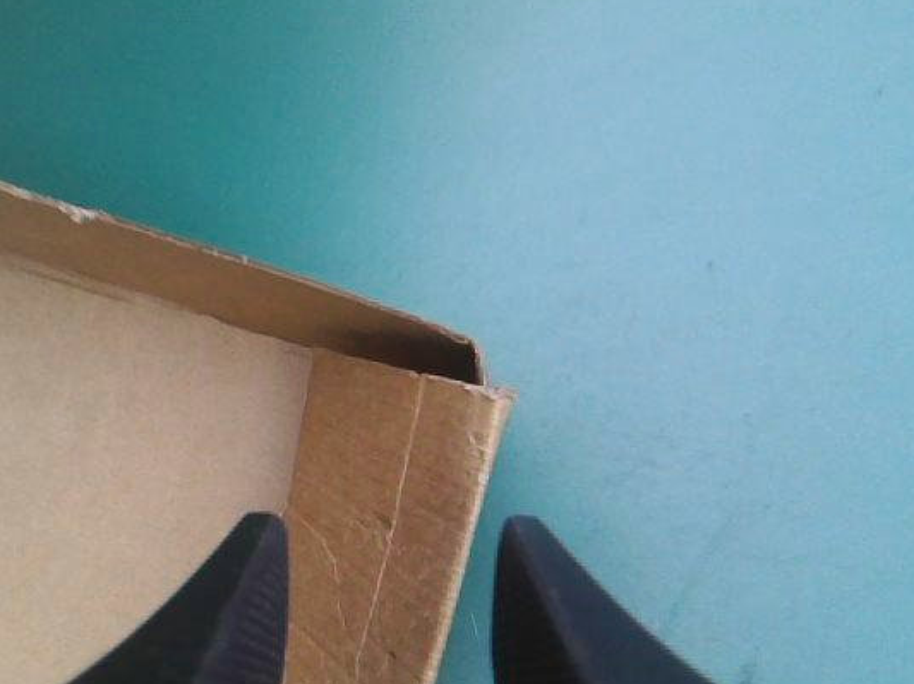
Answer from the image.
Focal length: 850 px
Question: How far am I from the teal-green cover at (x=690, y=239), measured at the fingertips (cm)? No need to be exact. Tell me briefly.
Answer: Something like 24 cm.

